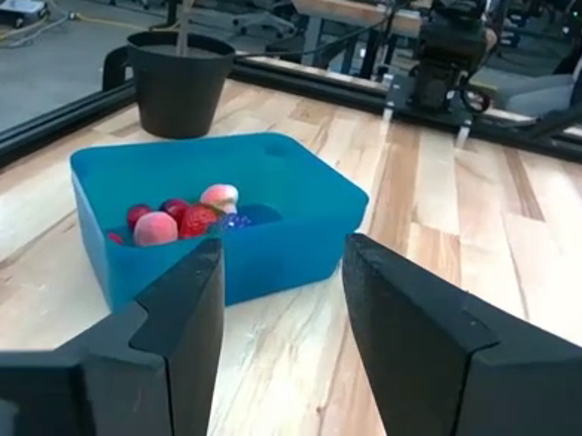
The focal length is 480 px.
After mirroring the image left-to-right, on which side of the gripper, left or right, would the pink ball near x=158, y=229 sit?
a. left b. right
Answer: b
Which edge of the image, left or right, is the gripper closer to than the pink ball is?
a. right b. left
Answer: a
